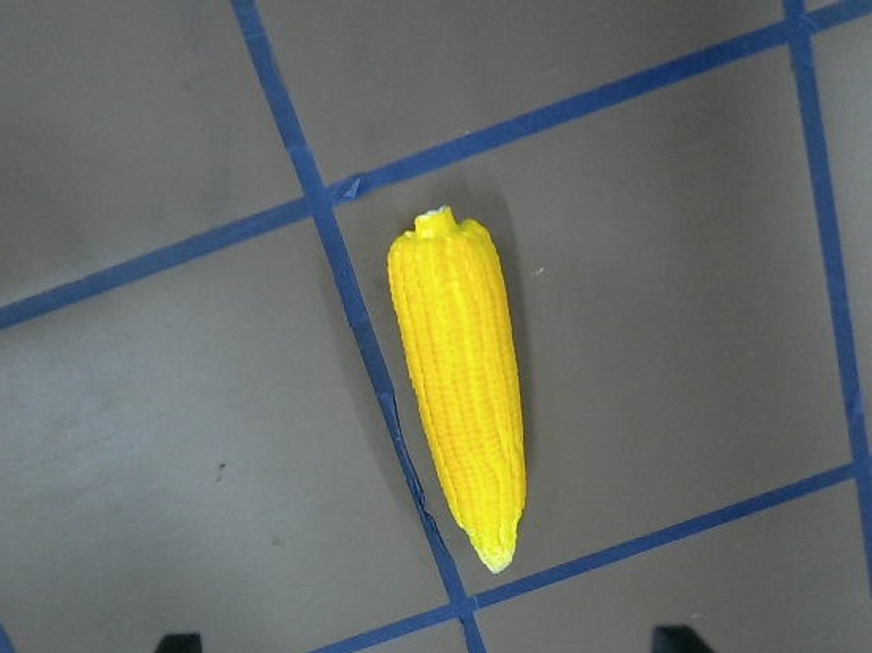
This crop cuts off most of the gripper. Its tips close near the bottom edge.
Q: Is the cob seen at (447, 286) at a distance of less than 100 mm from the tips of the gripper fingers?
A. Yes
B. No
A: B
